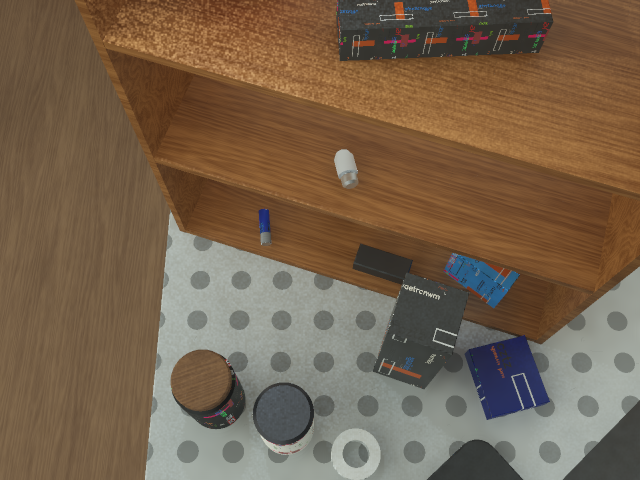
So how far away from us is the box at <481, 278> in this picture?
approx. 33.5 inches
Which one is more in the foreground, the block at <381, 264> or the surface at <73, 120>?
the block at <381, 264>
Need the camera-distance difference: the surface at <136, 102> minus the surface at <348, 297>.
approx. -9.5 inches
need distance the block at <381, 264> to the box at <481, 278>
approx. 5.1 inches
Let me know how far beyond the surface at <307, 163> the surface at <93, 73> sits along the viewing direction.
approx. 56.2 inches
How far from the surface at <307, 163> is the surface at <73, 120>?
approx. 62.2 inches
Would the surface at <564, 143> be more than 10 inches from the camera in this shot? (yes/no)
yes
